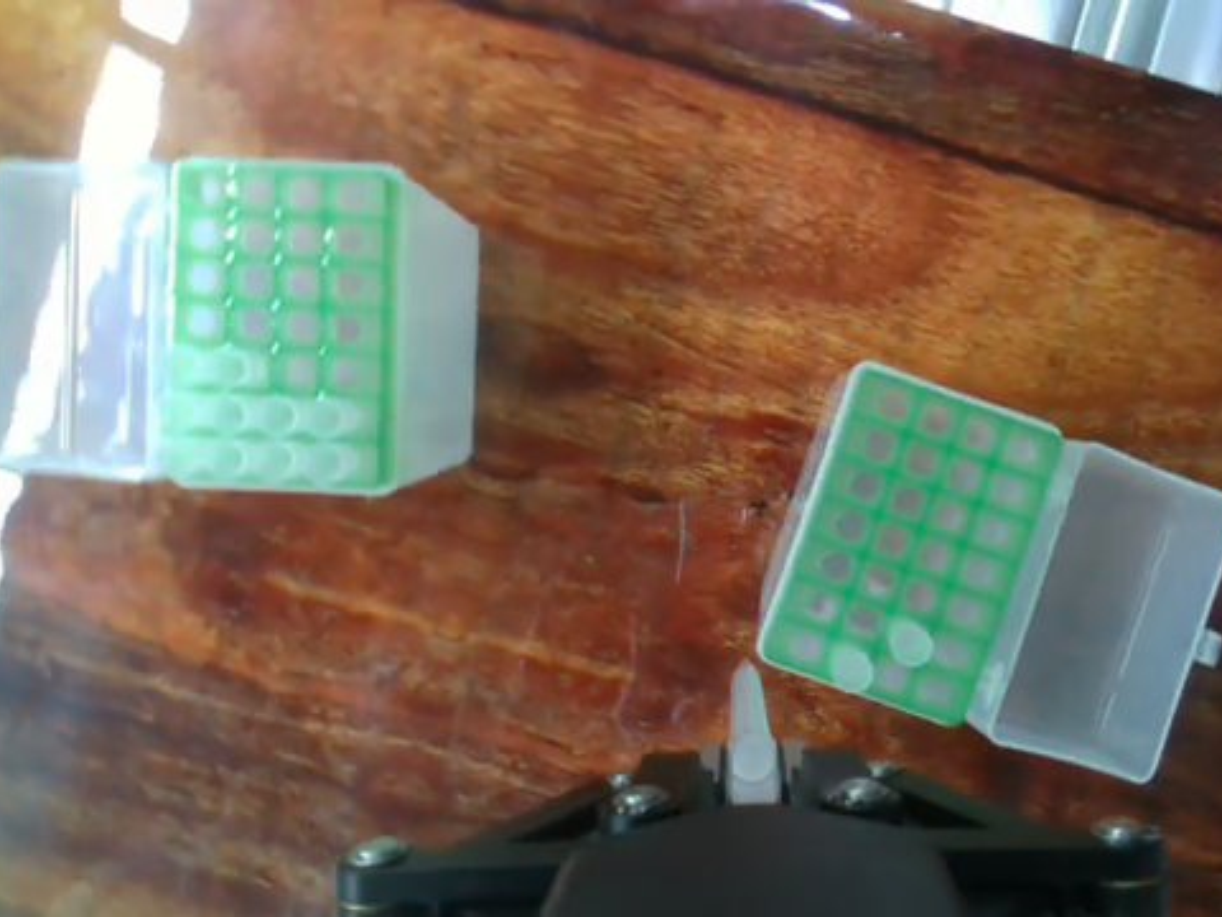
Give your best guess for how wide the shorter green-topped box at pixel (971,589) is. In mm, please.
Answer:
Approx. 122 mm.
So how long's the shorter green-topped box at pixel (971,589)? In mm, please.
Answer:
Approx. 186 mm.
